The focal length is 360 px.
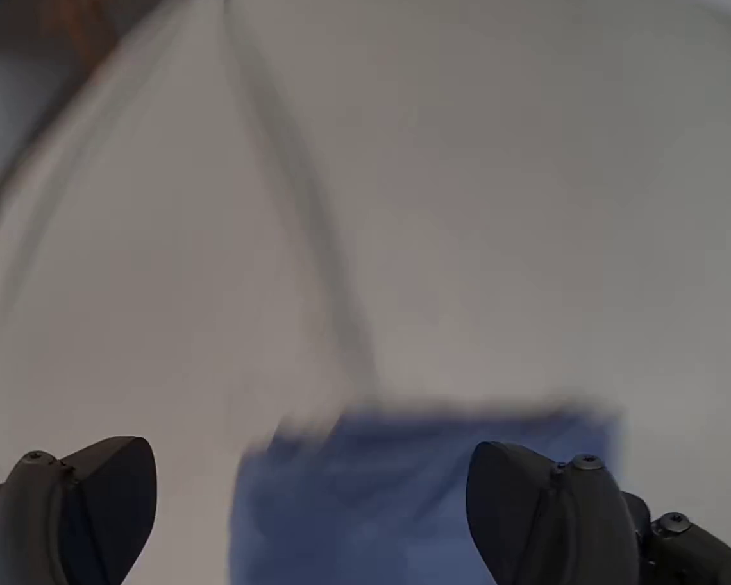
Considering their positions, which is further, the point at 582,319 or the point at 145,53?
the point at 145,53

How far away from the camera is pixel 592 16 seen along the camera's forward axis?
49.7 cm

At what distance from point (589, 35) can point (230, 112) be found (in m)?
0.62

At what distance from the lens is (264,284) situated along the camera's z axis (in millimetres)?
315

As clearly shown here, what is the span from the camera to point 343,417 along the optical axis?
266mm

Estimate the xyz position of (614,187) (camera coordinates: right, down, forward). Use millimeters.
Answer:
(273, -107, 329)

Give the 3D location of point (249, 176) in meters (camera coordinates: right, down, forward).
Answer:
(-0.125, -0.127, 0.369)

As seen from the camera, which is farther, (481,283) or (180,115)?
(180,115)

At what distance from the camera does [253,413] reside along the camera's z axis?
0.27 metres

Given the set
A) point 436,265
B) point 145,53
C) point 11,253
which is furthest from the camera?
point 145,53

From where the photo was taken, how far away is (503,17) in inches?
19.14

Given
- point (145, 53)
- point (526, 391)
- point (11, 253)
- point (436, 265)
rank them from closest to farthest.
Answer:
point (526, 391) < point (436, 265) < point (11, 253) < point (145, 53)

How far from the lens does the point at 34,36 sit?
63.2 centimetres

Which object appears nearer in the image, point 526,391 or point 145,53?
point 526,391

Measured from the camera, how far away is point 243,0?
0.62 meters

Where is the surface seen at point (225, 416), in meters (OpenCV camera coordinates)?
(-0.110, 0.102, 0.269)

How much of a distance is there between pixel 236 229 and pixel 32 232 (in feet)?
1.20

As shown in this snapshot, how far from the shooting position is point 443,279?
0.31 metres

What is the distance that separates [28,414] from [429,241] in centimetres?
46.4

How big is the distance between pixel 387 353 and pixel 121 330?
0.26 metres

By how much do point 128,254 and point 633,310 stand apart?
1.677 ft

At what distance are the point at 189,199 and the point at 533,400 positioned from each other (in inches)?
15.36

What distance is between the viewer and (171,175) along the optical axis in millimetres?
385
